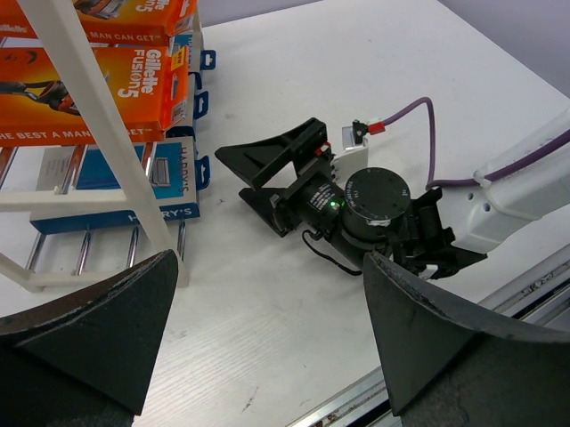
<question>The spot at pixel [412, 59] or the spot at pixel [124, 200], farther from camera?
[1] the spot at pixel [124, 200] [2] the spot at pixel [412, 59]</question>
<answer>[2] the spot at pixel [412, 59]</answer>
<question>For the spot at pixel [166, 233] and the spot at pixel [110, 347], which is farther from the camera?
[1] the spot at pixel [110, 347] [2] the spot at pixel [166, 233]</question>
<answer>[2] the spot at pixel [166, 233]</answer>
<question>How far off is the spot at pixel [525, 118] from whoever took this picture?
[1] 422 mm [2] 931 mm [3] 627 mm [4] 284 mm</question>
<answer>[3] 627 mm</answer>
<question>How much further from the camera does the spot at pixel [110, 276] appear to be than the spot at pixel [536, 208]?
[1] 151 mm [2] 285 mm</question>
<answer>[1] 151 mm</answer>
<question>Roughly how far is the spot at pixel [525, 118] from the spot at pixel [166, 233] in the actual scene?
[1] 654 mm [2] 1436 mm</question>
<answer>[1] 654 mm</answer>
